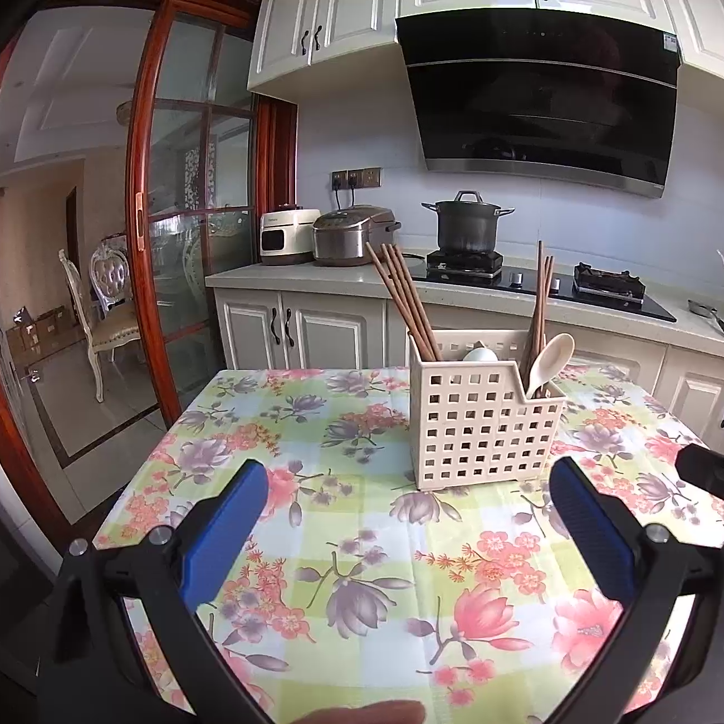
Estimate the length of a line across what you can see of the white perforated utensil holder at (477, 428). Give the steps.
Physical span ~ 16.0 cm
Opposite edges: (487, 330), (489, 482)
Apparent span = sqrt((489 - 487)**2 + (482 - 330)**2) = 152 px
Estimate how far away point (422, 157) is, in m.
1.240
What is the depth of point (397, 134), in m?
1.233
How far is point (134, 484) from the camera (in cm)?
30.0
